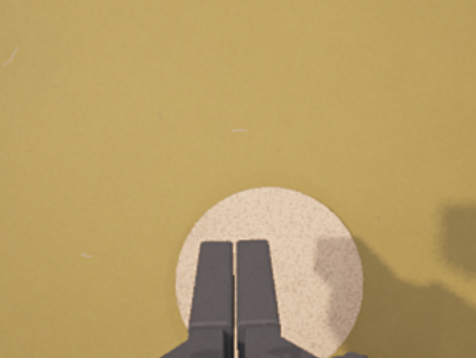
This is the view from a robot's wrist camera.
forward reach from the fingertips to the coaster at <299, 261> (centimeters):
7.9
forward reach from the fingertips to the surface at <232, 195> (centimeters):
9.1
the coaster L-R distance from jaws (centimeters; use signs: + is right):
+3.2
